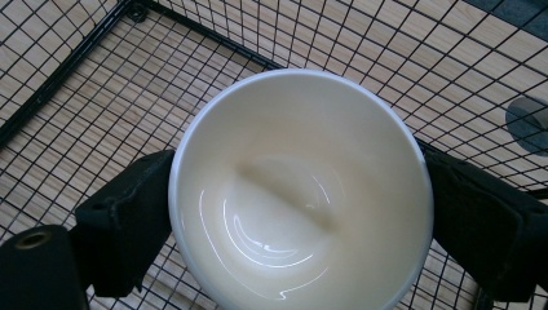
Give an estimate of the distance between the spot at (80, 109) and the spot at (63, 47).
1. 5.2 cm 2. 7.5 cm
1.
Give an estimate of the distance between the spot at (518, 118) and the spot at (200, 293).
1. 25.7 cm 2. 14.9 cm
1.
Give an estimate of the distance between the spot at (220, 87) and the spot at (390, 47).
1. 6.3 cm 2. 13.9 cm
2.
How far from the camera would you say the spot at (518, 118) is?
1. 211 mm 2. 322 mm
1.
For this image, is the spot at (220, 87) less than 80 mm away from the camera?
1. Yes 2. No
2.
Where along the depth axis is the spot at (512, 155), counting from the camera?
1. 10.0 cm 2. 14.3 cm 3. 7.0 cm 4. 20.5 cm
4.
